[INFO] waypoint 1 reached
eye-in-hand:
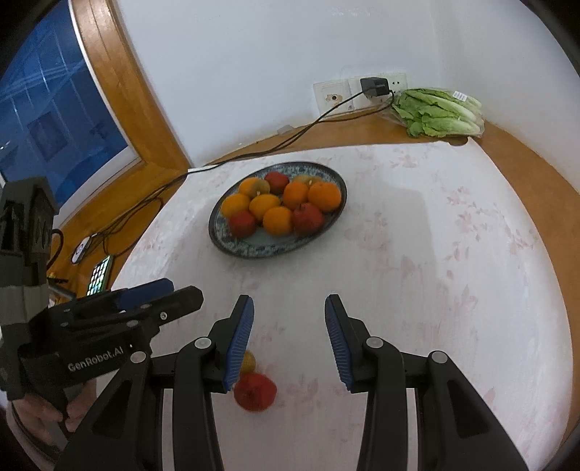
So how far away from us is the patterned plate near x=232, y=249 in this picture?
239mm
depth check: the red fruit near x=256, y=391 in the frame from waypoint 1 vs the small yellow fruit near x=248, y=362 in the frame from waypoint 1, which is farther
the small yellow fruit
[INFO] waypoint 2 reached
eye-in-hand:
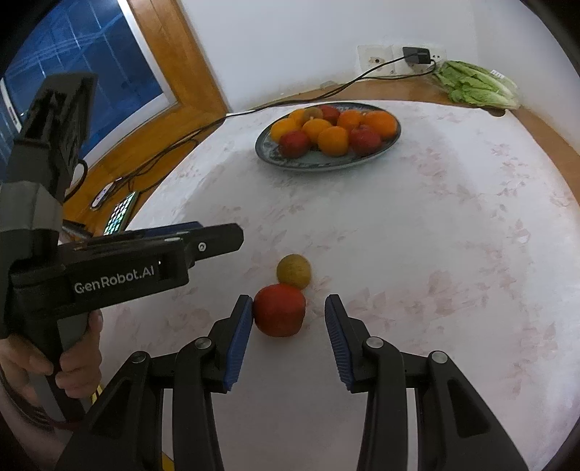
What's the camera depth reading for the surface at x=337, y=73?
396mm
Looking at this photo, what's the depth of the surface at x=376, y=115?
191mm
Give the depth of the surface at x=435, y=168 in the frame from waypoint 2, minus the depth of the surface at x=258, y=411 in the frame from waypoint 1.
41mm
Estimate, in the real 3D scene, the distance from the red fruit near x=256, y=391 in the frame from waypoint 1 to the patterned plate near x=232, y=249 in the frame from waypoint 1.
152mm
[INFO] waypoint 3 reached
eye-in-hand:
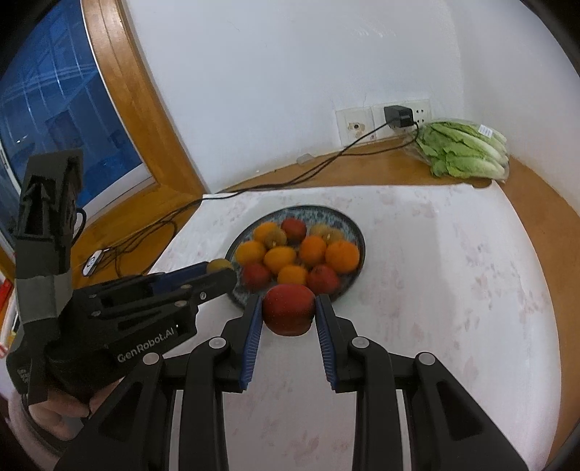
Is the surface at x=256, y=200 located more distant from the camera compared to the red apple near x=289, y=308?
yes
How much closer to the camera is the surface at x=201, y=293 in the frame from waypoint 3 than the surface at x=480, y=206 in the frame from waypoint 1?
50mm
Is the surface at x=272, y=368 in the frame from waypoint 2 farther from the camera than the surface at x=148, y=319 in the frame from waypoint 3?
yes
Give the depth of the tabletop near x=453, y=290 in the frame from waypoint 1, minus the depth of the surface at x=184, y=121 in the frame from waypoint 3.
-215mm
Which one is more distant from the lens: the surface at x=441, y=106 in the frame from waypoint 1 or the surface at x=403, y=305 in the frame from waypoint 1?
the surface at x=441, y=106 in the frame from waypoint 1
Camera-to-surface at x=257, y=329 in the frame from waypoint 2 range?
138mm
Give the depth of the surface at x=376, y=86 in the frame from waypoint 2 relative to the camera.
362mm
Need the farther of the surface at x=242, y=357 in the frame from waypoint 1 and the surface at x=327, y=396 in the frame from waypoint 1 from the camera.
the surface at x=327, y=396 in the frame from waypoint 1
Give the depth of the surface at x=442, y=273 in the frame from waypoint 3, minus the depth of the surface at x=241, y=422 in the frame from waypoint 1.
70mm
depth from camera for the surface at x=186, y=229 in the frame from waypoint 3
403mm
